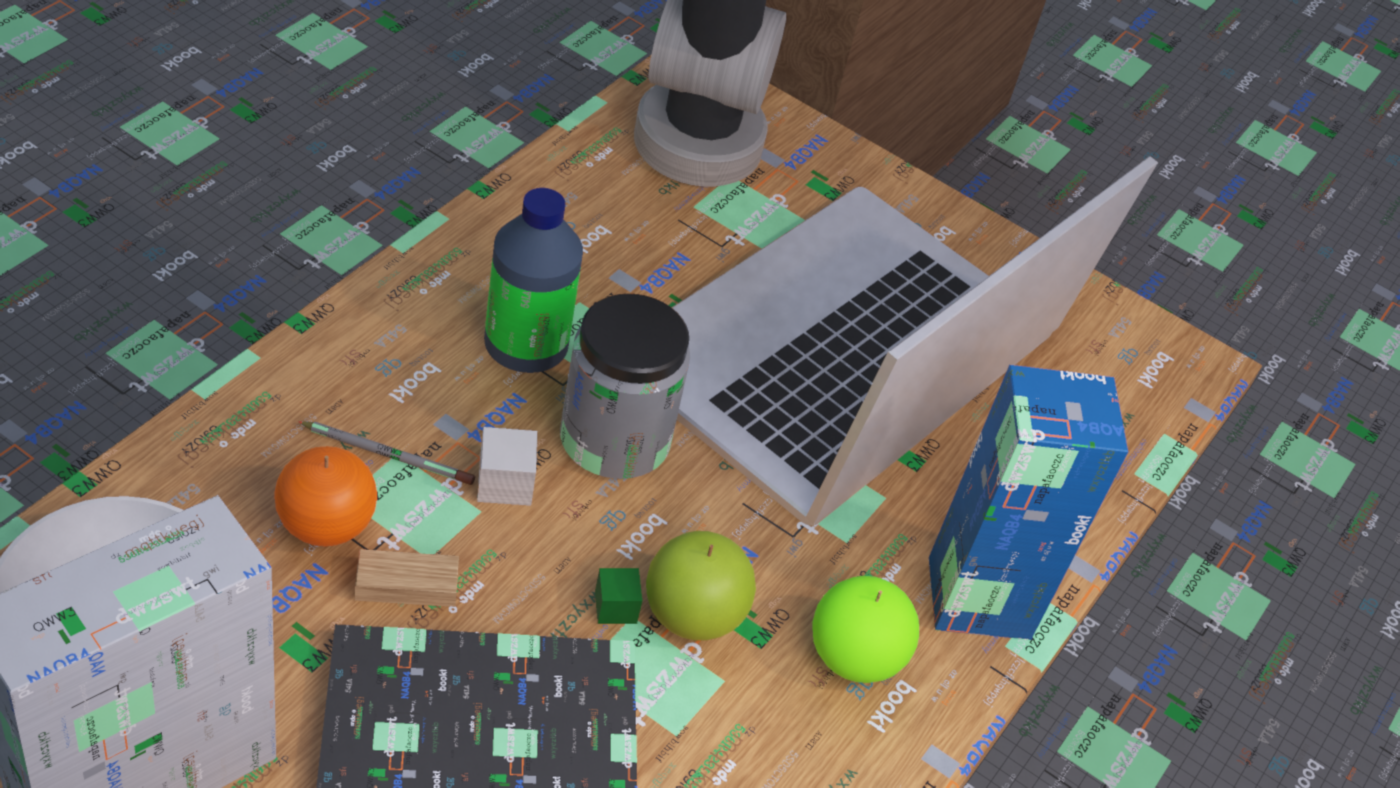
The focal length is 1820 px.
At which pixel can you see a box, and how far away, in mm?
(1025, 501), 1165 mm

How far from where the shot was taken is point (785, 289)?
1461mm

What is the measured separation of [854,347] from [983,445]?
9.74 inches

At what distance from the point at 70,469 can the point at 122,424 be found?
0.09 m

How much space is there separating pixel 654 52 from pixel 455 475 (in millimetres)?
404

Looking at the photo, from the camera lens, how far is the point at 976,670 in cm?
125.6

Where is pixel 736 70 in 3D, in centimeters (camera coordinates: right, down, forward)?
(2.9, -26.0, 146.4)

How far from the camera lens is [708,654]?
1.23 meters

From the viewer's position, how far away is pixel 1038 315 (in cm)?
139.5

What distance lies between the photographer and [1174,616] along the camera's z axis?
2.27m

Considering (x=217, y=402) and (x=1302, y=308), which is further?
(x=1302, y=308)

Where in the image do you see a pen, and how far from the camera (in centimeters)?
(390,452), 129.2 centimeters

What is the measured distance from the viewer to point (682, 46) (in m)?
1.46

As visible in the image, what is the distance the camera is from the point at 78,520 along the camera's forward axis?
118.4 cm

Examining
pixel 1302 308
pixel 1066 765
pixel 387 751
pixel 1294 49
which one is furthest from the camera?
pixel 1294 49

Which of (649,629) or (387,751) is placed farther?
(649,629)

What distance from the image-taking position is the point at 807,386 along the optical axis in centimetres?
139.2

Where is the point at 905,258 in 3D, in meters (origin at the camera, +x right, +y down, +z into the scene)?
(0.170, -0.112, 1.508)

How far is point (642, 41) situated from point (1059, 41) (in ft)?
2.36
